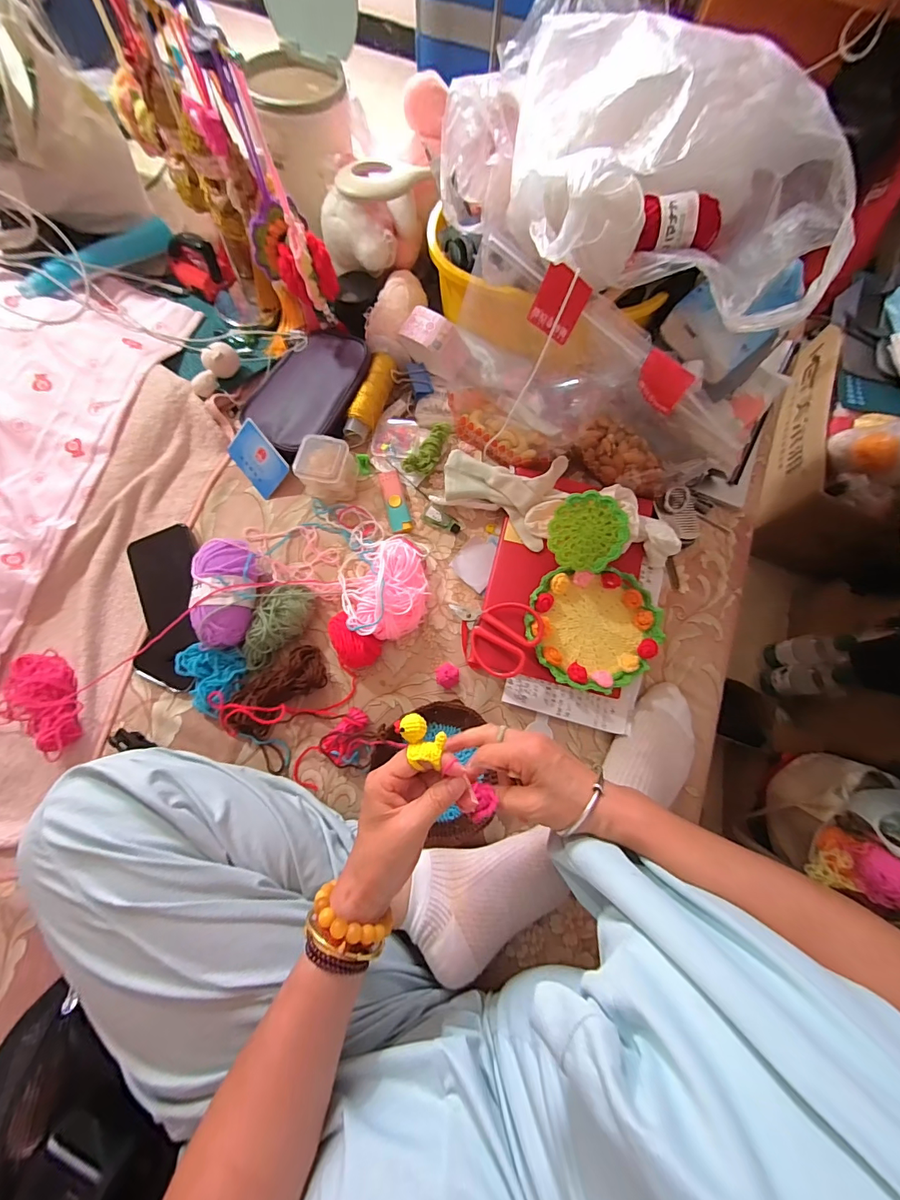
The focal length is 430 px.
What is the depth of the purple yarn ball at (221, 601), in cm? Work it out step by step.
Endpoints: (229, 539), (222, 649)
True span ≈ 12.3 cm
Span in pixels = sqrt((229 - 222)^2 + (649 - 539)^2) = 110 px
Depth = focal length * true span / span in pixels = 430 * 12.3 / 110 = 48.1 cm
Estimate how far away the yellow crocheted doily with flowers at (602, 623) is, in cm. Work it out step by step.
Endpoints: (525, 631), (663, 631)
True span ≈ 15.6 cm
Span in pixels = 663 - 525 = 138 px
Depth = focal length * true span / span in pixels = 430 * 15.6 / 138 = 48.6 cm
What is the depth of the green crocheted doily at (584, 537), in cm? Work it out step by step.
Endpoints: (547, 532), (631, 532)
True span ≈ 8.9 cm
Span in pixels = 631 - 547 = 84 px
Depth = focal length * true span / span in pixels = 430 * 8.9 / 84 = 45.6 cm
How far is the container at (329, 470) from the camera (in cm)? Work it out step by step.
Endpoints: (328, 436), (328, 505)
True span ≈ 8.3 cm
Span in pixels = 505 - 436 = 69 px
Depth = focal length * true span / span in pixels = 430 * 8.3 / 69 = 51.7 cm
